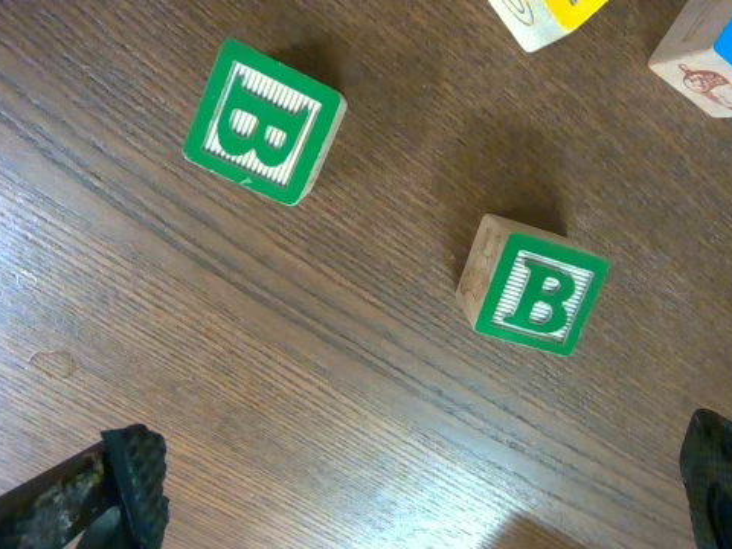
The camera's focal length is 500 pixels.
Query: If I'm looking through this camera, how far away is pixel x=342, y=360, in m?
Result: 0.171 meters
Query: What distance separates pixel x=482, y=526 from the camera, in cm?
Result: 18.9 centimeters
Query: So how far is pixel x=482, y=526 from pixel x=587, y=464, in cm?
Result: 4.8 centimeters
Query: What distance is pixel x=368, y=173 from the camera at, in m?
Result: 0.153 meters
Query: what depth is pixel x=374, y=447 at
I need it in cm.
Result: 18.0 centimeters
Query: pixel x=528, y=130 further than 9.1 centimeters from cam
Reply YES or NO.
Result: YES
